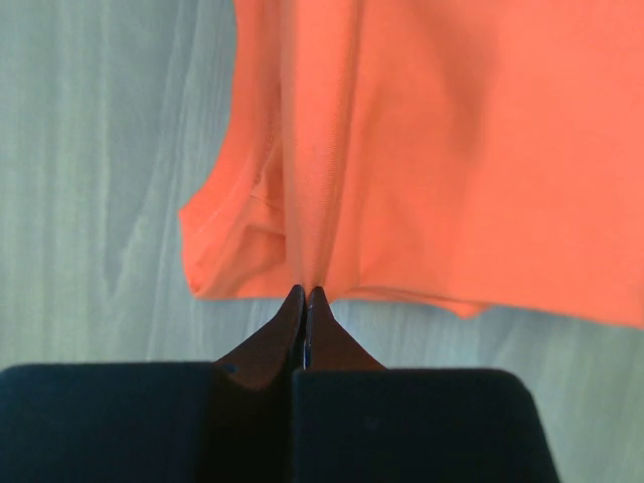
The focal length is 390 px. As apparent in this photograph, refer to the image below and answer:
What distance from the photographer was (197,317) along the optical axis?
0.766 feet

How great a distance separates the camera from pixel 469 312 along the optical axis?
0.680 feet

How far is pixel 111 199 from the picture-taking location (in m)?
0.229

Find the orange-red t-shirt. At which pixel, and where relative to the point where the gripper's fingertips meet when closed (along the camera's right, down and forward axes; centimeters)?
(453, 151), offset (7.1, -6.5, 5.1)

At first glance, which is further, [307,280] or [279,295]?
[279,295]

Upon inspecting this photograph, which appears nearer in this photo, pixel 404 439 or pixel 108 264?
pixel 404 439

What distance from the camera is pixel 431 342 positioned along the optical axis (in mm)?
224

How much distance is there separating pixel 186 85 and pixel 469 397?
23.0cm

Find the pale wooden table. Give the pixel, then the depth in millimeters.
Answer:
(91, 201), 231 millimeters

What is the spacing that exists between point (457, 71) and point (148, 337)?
0.228m

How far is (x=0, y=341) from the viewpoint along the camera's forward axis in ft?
0.808

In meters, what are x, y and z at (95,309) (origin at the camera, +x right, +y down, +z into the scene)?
(-0.140, 0.038, 0.239)

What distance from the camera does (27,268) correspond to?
0.239 m

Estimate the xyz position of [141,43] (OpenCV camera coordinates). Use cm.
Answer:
(-10.2, -11.4, 21.7)

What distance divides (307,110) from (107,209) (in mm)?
138

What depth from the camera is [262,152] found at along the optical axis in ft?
0.686

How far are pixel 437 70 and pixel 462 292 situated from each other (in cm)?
11.3

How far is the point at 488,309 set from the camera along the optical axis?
0.219 m

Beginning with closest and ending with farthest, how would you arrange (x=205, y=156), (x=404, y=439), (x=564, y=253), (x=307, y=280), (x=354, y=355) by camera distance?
(x=404, y=439) < (x=354, y=355) < (x=307, y=280) < (x=564, y=253) < (x=205, y=156)
